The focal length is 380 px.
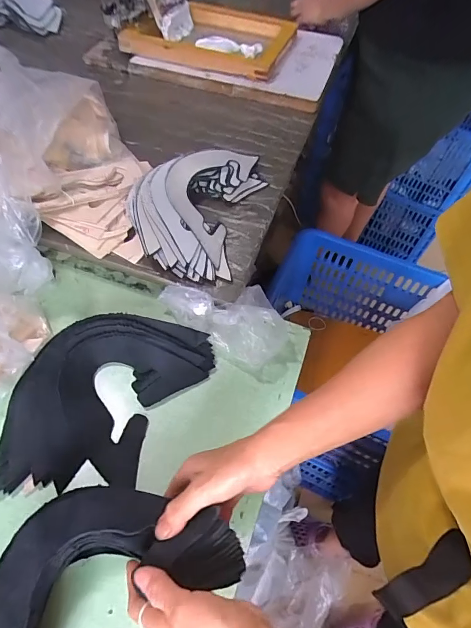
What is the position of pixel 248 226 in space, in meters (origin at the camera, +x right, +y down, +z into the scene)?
(0.020, -0.141, 0.609)

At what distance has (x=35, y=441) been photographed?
43.1 centimetres

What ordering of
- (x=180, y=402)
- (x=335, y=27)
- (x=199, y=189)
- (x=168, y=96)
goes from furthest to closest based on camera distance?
(x=335, y=27), (x=168, y=96), (x=199, y=189), (x=180, y=402)

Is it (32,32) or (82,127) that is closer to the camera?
(82,127)

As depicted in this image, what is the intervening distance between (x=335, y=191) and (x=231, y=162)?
0.539 meters

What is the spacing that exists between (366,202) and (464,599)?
97.5 centimetres

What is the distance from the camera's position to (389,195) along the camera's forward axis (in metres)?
1.407

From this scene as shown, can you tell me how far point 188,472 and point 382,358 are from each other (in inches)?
8.42

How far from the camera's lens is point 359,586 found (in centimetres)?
99.3

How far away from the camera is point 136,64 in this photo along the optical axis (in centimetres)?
84.9

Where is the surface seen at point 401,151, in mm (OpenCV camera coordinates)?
(424, -415, 968)

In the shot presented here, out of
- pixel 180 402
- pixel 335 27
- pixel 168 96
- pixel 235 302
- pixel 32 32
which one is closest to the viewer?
pixel 180 402

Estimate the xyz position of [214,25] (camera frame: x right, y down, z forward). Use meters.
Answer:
(-0.053, -0.729, 0.955)

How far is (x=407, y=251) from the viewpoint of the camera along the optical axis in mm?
1548

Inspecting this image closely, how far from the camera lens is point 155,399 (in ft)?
1.589

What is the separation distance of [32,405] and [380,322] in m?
0.846

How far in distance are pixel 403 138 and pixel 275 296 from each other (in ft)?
1.654

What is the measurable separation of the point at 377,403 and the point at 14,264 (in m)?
0.454

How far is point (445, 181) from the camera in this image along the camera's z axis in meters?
1.304

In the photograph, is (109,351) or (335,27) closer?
(109,351)

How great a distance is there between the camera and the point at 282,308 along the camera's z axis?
3.588ft

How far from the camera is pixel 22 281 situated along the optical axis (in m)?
0.502

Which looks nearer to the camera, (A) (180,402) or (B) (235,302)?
(A) (180,402)
